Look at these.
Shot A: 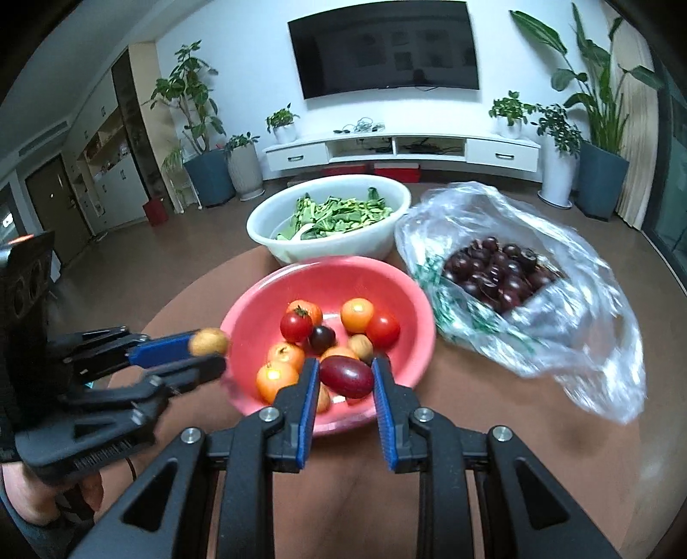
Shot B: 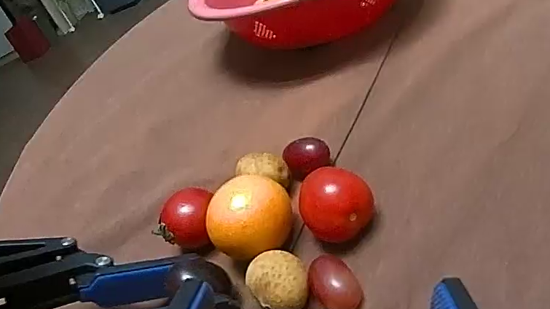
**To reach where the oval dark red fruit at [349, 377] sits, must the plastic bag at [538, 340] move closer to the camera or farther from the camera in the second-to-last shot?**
closer

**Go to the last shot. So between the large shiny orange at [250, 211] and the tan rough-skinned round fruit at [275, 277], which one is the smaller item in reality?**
the tan rough-skinned round fruit

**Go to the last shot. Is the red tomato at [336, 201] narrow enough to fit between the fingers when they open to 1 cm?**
no

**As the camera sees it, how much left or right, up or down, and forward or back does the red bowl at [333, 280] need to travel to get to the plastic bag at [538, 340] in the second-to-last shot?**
18 cm to the right, 6 cm down, 12 cm back

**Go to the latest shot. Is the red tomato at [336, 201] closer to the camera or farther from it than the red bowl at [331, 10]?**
closer

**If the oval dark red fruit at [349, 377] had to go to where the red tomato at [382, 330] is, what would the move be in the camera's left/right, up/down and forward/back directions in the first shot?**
3 cm to the right, 0 cm up, 13 cm forward

